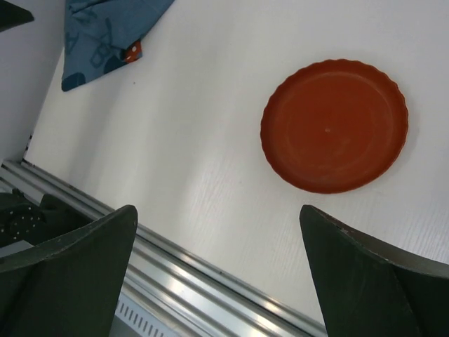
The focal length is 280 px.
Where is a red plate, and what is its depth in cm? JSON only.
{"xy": [334, 126], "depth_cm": 35.2}
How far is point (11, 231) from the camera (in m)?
0.42
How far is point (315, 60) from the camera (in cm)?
37.5
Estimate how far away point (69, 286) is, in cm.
8.3
